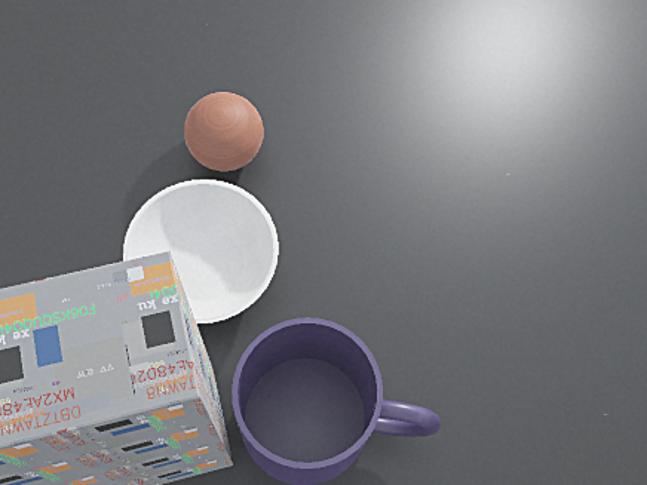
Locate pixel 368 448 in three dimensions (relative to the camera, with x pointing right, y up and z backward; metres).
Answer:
(0.028, -0.125, -0.531)

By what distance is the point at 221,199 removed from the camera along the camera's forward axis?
0.56 m

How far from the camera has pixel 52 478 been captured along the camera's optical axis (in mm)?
403

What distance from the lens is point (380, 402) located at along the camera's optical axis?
455 mm

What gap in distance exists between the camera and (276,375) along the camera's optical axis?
0.54 metres

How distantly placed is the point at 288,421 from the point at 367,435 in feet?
0.31

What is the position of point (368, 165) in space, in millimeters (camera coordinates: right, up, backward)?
(31, 53, -599)

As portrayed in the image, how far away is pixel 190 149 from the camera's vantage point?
56.4 cm

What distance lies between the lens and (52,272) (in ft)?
1.85

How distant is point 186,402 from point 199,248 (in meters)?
0.25

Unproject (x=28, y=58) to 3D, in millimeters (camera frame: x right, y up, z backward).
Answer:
(-209, 130, -618)

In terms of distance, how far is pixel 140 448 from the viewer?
1.283ft

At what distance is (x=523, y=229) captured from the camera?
0.59 m

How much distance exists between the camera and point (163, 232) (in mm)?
563
